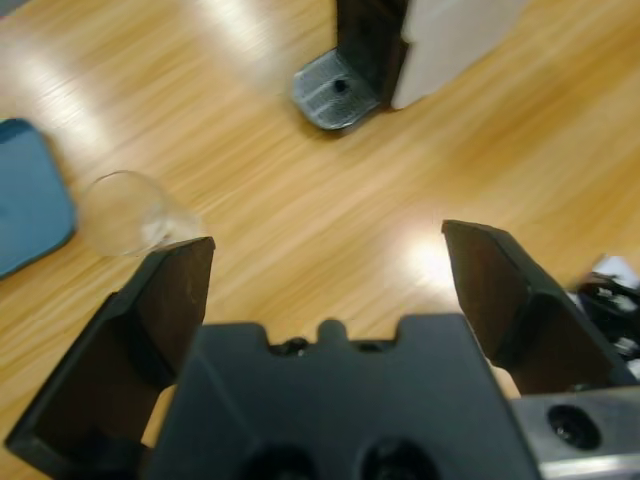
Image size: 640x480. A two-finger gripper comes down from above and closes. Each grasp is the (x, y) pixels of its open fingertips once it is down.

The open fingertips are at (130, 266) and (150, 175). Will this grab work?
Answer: Yes

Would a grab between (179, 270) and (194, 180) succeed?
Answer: No

